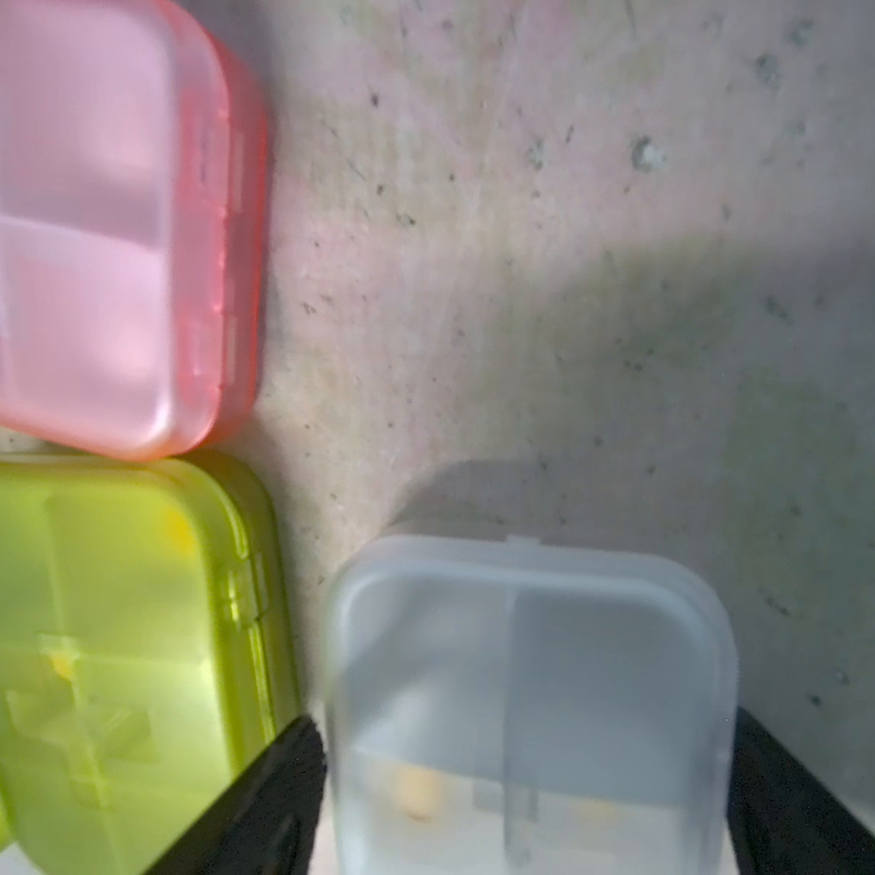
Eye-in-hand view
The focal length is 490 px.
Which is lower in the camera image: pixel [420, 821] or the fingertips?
Pixel [420, 821].
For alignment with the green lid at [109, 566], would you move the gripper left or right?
Left.
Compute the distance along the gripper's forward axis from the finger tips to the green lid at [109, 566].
0.009 m.
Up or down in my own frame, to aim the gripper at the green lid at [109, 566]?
Up.
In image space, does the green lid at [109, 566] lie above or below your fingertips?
Above.
